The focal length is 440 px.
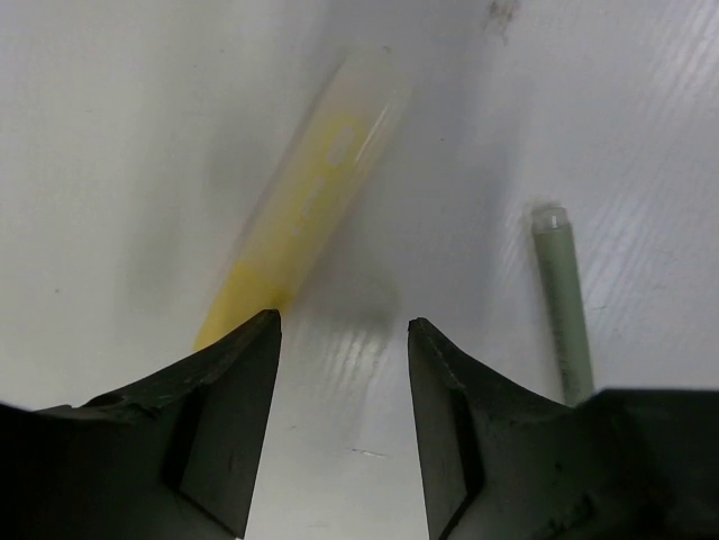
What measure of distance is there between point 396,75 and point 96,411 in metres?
0.124

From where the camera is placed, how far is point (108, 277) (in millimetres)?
169

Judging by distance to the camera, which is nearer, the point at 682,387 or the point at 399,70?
the point at 399,70

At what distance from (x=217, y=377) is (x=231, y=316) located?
3.17 inches

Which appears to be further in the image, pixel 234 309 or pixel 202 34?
pixel 234 309

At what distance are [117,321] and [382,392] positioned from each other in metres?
0.109

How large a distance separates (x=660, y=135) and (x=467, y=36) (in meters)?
0.070

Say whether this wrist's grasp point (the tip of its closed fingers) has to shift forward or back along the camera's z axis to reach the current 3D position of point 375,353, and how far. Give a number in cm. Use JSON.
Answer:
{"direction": "forward", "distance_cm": 2.1}

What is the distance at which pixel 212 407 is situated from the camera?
0.084m

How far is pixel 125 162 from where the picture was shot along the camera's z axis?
15.6cm

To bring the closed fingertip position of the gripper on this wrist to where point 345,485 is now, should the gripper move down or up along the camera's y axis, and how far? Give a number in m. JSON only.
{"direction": "down", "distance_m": 0.075}

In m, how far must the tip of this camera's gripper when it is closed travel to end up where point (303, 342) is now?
0.029

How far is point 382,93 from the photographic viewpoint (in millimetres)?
143

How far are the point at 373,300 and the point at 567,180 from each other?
0.079 m

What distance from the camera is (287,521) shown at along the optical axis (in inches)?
7.80

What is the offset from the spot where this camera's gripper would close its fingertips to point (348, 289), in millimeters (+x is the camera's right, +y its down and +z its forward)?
(2, -11, 14)

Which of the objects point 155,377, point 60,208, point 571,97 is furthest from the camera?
point 60,208

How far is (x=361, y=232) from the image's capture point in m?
0.157

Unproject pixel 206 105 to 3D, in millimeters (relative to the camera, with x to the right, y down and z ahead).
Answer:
(-52, -57, 148)

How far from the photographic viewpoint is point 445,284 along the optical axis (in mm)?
160

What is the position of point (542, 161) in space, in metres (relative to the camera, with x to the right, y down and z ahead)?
(0.061, -0.037, 0.146)

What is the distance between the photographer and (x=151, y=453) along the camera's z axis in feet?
0.197

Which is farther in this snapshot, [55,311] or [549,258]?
[55,311]

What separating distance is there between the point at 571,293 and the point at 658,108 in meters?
0.065

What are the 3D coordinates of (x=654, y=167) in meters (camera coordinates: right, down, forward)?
(0.097, -0.035, 0.144)

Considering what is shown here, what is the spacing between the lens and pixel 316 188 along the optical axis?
0.153 metres

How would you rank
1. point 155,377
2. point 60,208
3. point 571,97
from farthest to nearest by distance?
point 60,208, point 571,97, point 155,377
